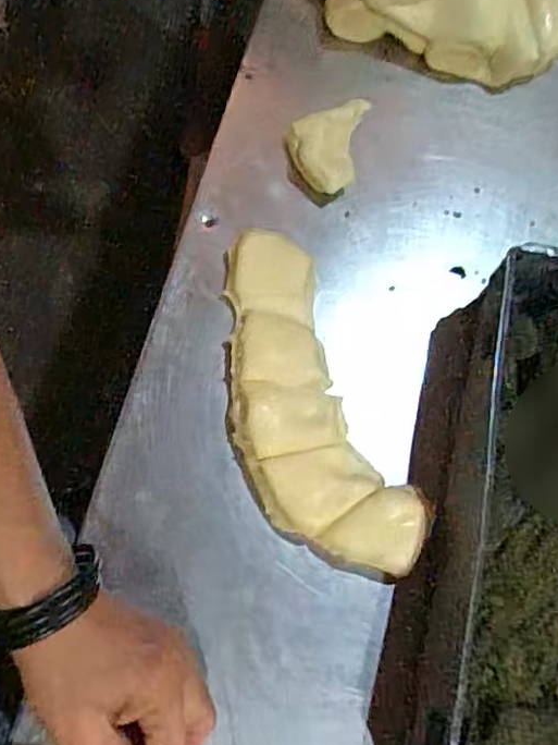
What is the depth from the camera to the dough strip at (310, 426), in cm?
43.0
